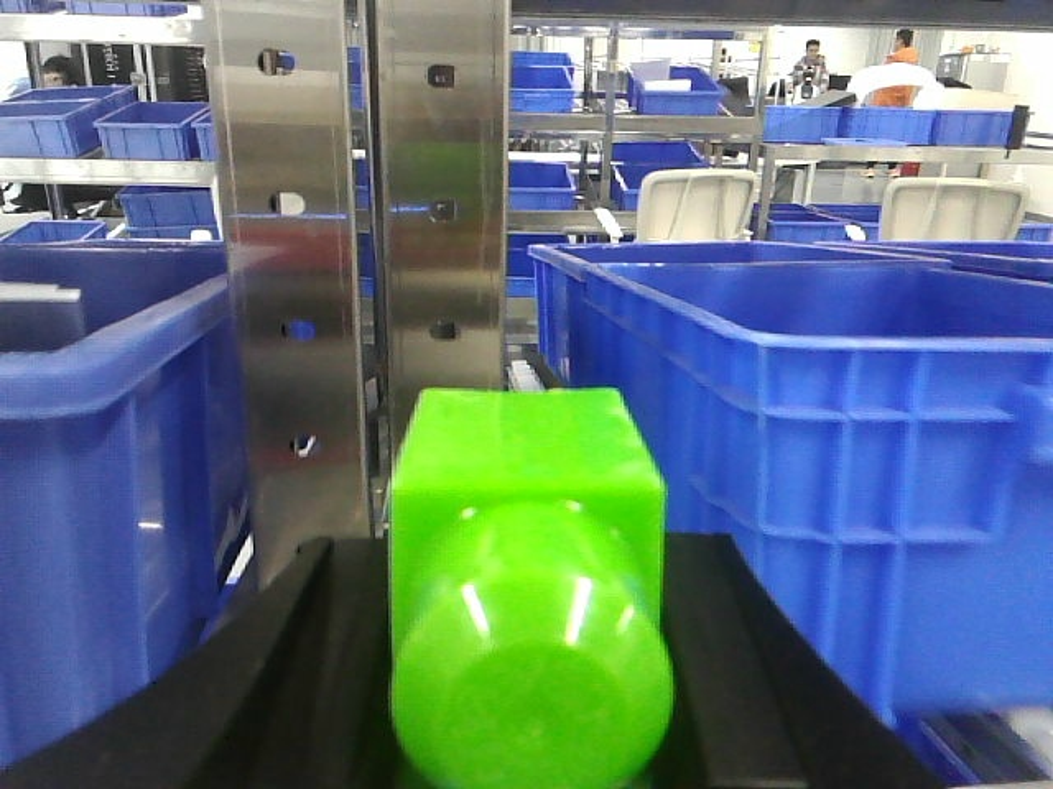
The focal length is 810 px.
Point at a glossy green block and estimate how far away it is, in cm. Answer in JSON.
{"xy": [532, 682], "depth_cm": 8.2}
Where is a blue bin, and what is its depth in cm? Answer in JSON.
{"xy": [122, 426], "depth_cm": 23.8}
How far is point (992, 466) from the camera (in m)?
0.323
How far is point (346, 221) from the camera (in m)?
0.292
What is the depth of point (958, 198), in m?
2.206
